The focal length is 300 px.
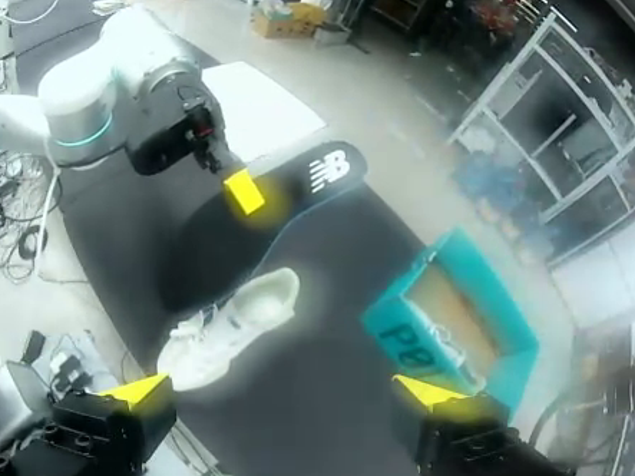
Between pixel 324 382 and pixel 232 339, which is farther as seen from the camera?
pixel 324 382

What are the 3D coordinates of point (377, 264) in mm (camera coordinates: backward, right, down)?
(-715, 144, 61)

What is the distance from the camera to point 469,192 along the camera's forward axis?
2330 millimetres

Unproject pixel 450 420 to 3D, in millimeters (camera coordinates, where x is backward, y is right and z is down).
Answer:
(-64, 37, 47)

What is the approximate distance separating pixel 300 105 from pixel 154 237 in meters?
0.505

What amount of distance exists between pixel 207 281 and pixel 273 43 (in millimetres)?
3265

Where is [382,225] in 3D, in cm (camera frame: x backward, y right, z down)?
(-77.8, 16.8, -3.3)

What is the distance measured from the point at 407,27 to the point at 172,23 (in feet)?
12.612

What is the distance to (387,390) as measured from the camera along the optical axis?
1.871 ft

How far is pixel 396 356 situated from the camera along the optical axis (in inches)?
23.10

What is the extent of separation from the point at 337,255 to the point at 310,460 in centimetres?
44.2

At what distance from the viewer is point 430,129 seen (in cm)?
275.7

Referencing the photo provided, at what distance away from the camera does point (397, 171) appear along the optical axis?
222.0 cm

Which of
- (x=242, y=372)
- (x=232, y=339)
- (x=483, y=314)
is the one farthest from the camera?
(x=483, y=314)

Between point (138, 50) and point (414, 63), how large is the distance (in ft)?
14.506

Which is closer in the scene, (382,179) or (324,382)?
(324,382)

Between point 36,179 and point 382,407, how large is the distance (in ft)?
6.657

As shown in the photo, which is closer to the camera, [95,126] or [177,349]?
[95,126]

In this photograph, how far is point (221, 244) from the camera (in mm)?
278

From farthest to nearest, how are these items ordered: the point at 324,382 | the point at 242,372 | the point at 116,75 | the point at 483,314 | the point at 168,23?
the point at 168,23
the point at 483,314
the point at 324,382
the point at 242,372
the point at 116,75

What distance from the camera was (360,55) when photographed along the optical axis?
3195mm

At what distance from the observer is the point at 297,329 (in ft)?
1.880

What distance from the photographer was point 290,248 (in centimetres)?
65.5
